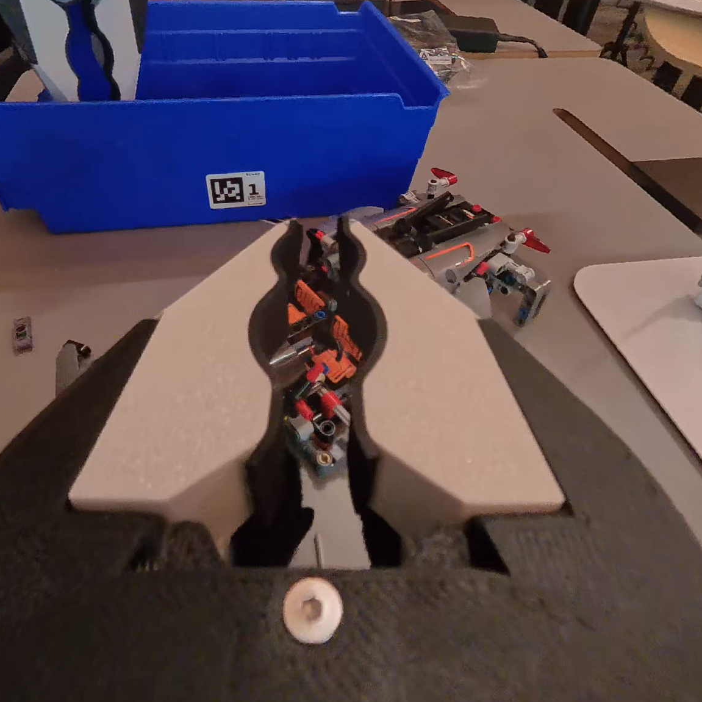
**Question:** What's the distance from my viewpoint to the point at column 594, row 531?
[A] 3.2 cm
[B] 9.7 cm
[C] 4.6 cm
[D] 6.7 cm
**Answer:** [D]

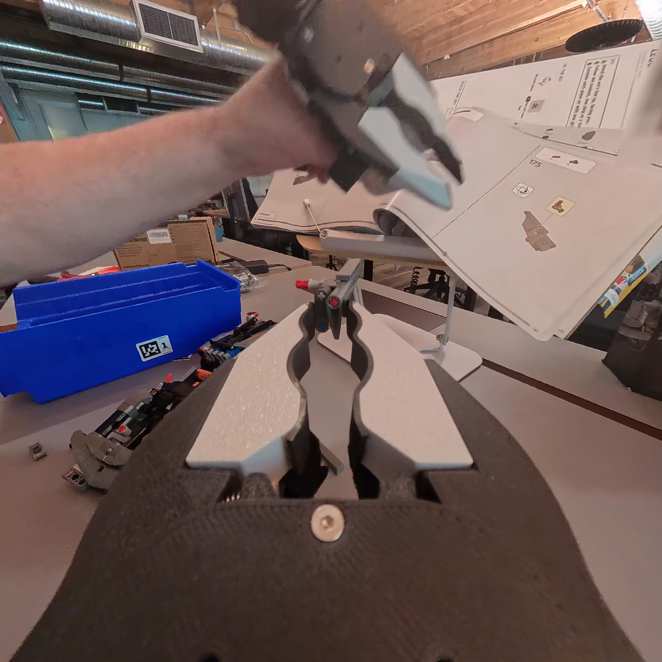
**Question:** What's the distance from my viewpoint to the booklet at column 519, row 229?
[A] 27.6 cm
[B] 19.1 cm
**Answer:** [A]

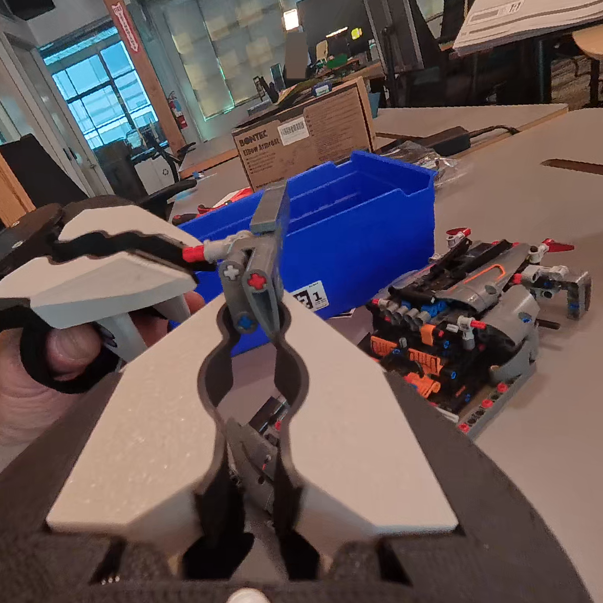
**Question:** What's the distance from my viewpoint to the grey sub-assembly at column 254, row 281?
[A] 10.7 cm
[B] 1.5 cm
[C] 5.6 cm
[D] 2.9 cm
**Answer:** [A]

